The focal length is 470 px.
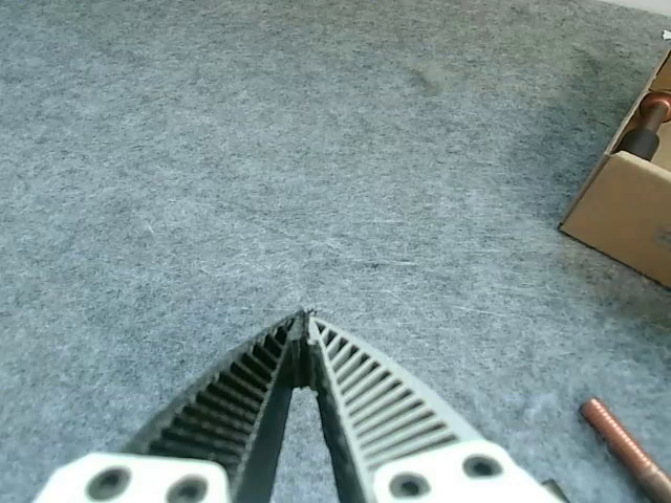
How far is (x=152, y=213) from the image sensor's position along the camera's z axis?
0.238 m

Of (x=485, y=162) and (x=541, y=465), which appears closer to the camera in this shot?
(x=541, y=465)

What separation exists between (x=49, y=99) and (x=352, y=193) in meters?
0.199

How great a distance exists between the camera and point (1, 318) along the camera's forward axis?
0.669ft

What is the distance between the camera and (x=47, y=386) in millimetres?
187

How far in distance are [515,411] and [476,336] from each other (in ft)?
0.106

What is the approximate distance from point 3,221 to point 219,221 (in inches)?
4.21

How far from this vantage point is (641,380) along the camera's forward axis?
0.189 m

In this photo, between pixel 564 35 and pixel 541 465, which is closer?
pixel 541 465

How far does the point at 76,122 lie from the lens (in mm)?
278

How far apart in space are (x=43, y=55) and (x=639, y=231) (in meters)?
0.367

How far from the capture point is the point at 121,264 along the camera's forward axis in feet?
0.722

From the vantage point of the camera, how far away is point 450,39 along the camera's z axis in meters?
0.327

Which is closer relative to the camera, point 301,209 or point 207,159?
point 301,209

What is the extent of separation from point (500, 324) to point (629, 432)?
0.195 feet

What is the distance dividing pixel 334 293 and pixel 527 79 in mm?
199

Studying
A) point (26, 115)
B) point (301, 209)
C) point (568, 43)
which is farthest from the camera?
point (568, 43)

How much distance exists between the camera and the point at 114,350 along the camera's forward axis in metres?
0.195

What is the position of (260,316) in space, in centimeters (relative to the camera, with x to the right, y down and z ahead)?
(-3.2, 2.8, 20.4)

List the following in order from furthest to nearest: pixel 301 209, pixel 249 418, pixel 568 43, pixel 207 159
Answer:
pixel 568 43, pixel 207 159, pixel 301 209, pixel 249 418

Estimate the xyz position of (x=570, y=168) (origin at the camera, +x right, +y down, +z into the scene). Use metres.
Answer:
(0.127, -0.045, 0.257)

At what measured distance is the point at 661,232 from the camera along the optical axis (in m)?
0.197

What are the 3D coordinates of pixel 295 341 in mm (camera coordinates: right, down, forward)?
(-10, 23, 120)
